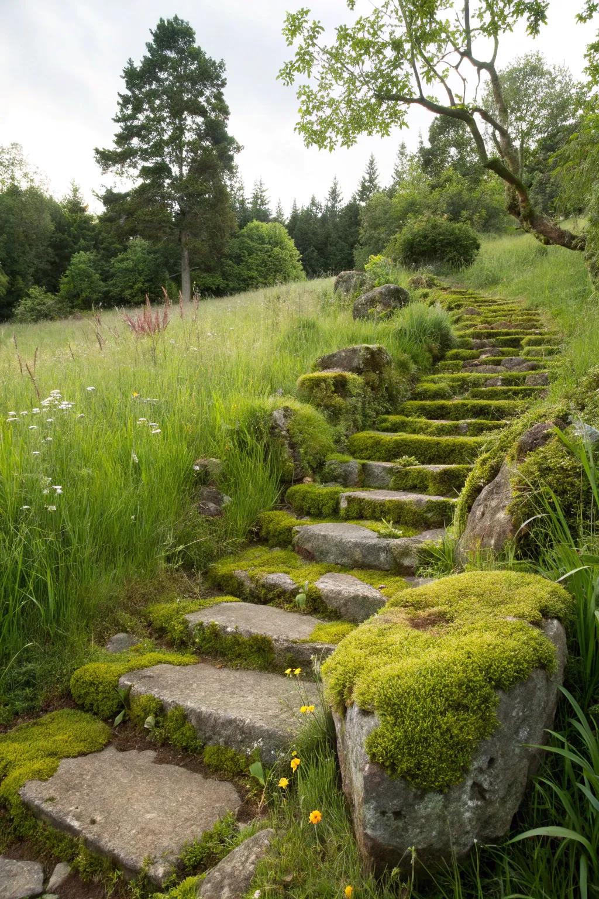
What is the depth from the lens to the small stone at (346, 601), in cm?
273.2
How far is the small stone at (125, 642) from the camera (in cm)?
263.1
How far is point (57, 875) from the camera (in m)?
1.60
